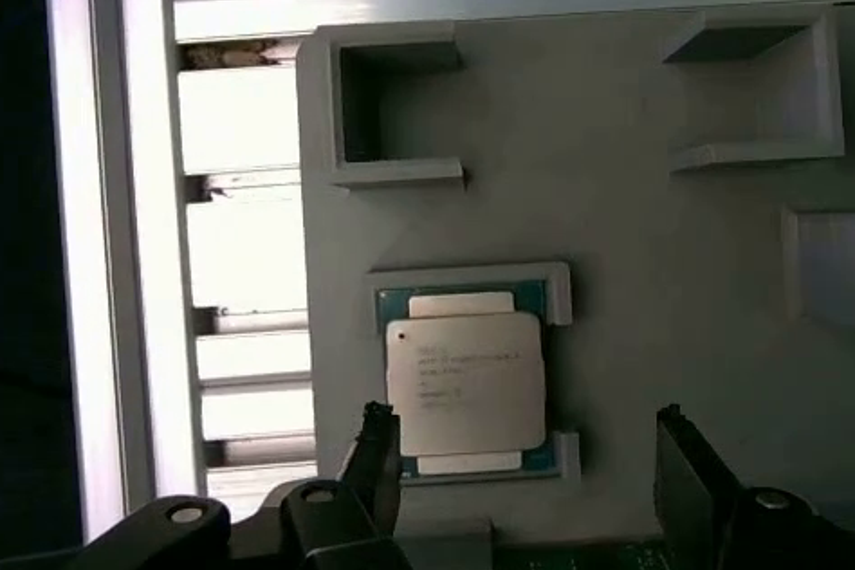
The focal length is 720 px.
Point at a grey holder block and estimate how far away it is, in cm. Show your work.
Pixel: (785, 47)
Edges: (747, 7), (758, 162)
Apparent size = √((758 − 747)² + (162 − 7)²) = 155 px
Actual size ≈ 3.8 cm
Depth = focal length × actual size / apparent size = 720 × 3.8 / 155 = 17.7 cm
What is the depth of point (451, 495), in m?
0.207
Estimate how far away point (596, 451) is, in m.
0.209
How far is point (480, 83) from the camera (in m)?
0.210
